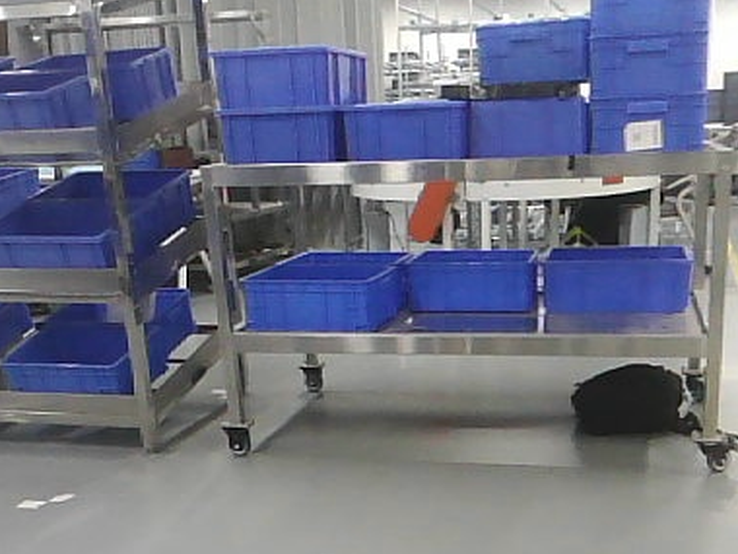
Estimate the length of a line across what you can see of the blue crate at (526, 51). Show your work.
Real size: about 28.3 cm
Edges: (481, 53), (587, 49)
Size in pixels = sqrt((587 - 481)^2 + (53 - 49)^2) = 106 px
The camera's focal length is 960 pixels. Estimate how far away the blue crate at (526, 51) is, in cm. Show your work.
Distance = focal length * real size / size in pixels = 960 * 28.3 / 106 = 256.3 cm
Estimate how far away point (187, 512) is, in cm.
243.7
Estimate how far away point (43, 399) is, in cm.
289.8
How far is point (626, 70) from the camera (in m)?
2.483
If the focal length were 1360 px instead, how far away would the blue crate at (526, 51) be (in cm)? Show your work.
Distance = focal length * real size / size in pixels = 1360 * 28.3 / 106 = 363.1 cm
